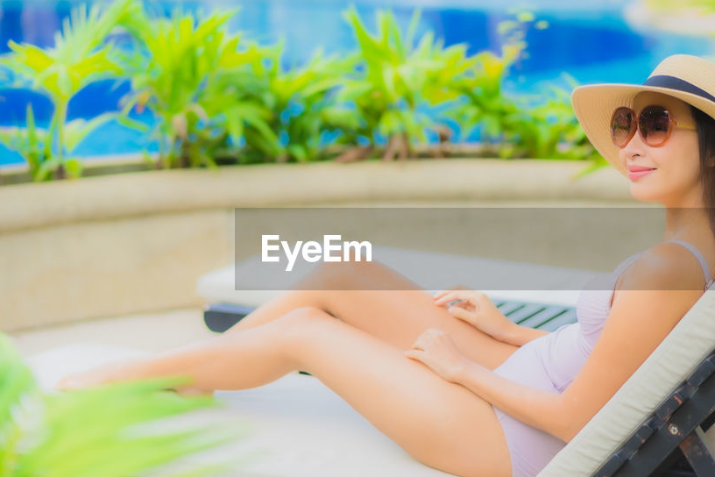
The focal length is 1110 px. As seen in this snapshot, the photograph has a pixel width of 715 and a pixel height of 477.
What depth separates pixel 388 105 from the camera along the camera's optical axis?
5.27 metres

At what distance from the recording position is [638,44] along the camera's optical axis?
16492mm

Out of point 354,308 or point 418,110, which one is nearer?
point 354,308

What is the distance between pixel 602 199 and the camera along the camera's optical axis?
506 centimetres

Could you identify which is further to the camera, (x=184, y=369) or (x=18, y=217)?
(x=18, y=217)

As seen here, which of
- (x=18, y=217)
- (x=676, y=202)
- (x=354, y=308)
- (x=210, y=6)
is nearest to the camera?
(x=676, y=202)

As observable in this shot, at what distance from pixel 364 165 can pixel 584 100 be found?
262cm

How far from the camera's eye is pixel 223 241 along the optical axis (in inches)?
206

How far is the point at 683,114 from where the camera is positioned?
2291 millimetres

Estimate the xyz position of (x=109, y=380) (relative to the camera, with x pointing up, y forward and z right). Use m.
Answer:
(-0.35, 2.73, -0.60)

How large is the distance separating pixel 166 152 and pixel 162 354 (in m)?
2.68

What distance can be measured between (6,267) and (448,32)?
13748 mm

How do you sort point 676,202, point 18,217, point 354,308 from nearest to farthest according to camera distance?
point 676,202 → point 354,308 → point 18,217

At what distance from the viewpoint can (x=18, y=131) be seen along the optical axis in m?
4.98

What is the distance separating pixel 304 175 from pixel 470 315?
245 cm

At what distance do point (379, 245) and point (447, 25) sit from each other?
13.6 metres

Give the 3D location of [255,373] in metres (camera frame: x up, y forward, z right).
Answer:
(-0.32, 2.60, -0.24)

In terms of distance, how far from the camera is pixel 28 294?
16.0ft

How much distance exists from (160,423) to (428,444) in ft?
2.17

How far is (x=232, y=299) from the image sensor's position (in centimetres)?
391

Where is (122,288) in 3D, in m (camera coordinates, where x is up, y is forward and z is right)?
(-0.23, 5.07, -1.07)

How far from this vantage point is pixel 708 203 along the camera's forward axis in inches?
90.7

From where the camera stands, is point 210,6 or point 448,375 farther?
point 210,6
